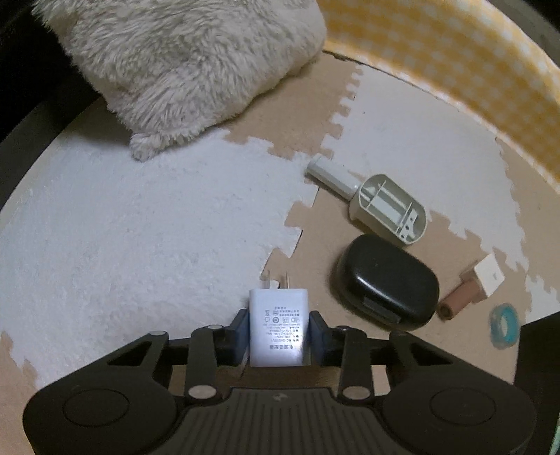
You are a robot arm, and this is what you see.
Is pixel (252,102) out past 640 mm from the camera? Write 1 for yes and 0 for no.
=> 0
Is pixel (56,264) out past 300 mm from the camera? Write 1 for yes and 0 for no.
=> 0
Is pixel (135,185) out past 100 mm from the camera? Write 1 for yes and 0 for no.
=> 1
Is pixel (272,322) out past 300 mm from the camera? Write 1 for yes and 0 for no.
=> 0
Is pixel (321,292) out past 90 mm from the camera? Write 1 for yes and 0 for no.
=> 1
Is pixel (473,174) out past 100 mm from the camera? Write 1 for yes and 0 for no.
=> 1
